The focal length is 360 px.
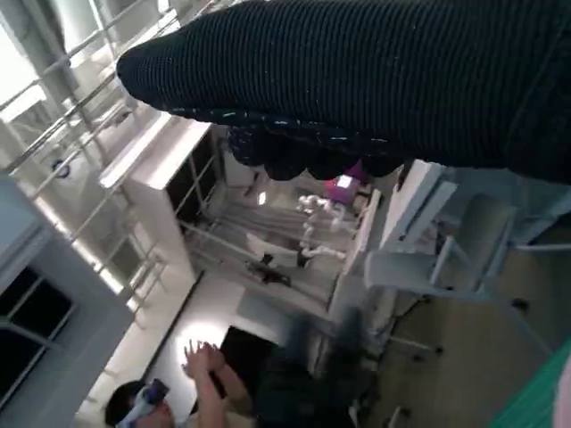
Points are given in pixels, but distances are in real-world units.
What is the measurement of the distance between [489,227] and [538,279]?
576 millimetres

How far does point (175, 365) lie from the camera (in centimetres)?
403.5

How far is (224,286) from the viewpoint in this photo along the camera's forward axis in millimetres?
4554

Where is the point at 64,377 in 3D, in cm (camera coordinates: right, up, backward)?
(-176.9, -132.8, -287.4)

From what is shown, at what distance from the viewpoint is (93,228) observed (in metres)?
3.09

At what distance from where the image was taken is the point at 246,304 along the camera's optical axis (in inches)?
174.60

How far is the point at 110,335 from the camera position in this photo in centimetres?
321.3

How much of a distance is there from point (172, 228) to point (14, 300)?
1.44 metres

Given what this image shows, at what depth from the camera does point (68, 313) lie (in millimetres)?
3057

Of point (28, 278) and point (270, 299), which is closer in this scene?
point (28, 278)

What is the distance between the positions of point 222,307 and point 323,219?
1636 millimetres

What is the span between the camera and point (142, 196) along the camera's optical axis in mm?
3385

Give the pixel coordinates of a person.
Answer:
(206, 392)

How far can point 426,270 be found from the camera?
1537mm

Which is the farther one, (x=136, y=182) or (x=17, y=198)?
(x=136, y=182)

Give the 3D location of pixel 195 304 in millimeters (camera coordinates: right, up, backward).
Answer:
(-1096, -1133, -4422)

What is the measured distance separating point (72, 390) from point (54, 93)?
2364 millimetres

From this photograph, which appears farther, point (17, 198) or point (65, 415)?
point (65, 415)
